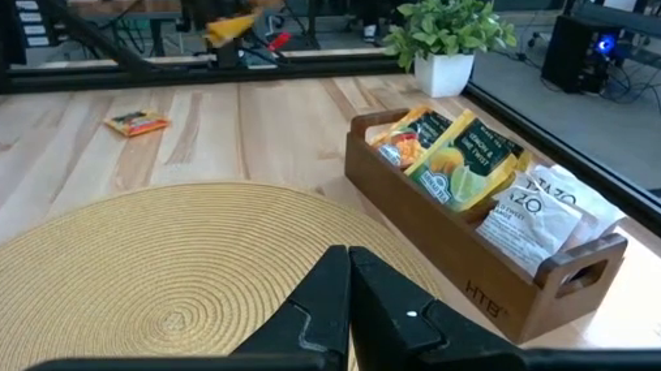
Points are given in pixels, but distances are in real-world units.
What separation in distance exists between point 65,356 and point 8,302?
2.98 inches

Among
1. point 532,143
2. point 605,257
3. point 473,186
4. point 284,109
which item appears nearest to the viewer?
point 605,257

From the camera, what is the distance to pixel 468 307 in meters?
0.301

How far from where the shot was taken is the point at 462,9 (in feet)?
1.965

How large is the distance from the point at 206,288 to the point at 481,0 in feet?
1.800

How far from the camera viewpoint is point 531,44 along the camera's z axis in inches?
169.78

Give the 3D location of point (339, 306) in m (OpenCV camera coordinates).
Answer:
(0.002, 0.021, 0.071)

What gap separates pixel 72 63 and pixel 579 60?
3535mm

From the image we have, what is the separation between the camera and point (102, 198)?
0.404 meters

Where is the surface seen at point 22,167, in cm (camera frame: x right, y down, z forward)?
(-34.3, -2.1, 45.6)

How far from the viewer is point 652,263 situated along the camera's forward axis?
34.5 centimetres

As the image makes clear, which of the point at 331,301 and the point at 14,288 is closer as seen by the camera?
the point at 331,301

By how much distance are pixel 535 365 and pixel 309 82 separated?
28.65 inches

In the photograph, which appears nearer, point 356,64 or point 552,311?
point 552,311

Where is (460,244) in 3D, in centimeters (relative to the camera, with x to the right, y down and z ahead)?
(9.3, 4.2, 30.5)

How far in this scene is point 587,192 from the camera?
286 millimetres

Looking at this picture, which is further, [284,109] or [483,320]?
[284,109]

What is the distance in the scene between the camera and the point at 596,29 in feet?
10.261

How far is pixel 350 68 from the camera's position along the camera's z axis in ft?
2.538

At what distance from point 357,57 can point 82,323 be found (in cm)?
65.8

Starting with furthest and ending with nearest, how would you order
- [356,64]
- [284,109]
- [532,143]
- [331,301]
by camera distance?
[356,64], [284,109], [532,143], [331,301]

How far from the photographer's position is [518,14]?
4572mm

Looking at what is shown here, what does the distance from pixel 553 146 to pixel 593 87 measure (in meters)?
3.492
